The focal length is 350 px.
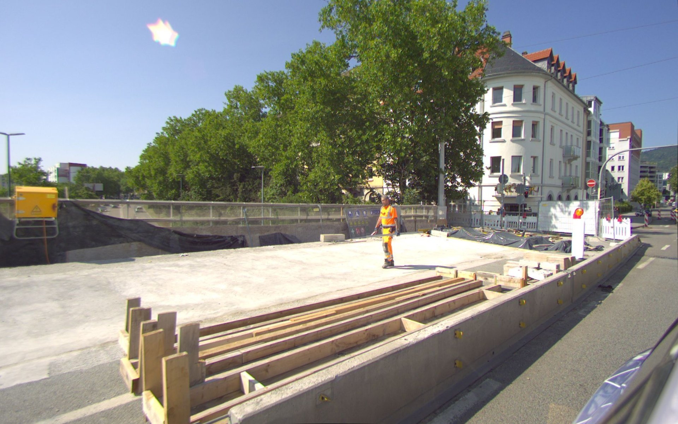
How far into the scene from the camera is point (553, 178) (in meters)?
37.2

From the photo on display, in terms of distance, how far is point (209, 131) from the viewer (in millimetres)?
42859

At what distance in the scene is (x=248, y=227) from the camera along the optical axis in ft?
40.2

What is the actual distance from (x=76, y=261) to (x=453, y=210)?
2170 cm

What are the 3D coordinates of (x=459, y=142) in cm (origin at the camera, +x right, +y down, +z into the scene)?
(845, -426, 2367)

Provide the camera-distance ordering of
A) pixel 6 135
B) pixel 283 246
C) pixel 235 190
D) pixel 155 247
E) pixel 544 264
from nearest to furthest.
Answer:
pixel 544 264 < pixel 155 247 < pixel 283 246 < pixel 6 135 < pixel 235 190

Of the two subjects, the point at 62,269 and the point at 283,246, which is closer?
the point at 62,269

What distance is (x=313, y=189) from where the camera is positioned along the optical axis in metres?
26.2

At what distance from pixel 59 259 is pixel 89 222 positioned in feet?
3.45

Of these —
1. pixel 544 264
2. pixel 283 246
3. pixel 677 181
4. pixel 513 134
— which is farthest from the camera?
pixel 677 181

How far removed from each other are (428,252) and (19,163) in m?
50.6

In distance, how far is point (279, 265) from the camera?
856 cm

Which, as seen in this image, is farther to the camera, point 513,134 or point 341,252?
point 513,134

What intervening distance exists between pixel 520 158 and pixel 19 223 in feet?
136

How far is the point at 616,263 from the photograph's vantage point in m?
8.47

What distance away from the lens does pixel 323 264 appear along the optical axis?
8927 millimetres

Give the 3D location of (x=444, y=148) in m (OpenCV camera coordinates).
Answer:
(7.92, -4.09, 25.17)

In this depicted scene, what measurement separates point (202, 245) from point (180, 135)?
5136 cm

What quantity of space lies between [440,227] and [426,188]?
780 centimetres

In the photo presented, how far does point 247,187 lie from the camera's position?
130ft

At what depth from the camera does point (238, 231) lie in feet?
39.6

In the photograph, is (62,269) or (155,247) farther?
(155,247)

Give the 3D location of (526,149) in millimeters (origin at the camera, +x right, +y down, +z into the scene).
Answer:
(19032, -5595, 34711)
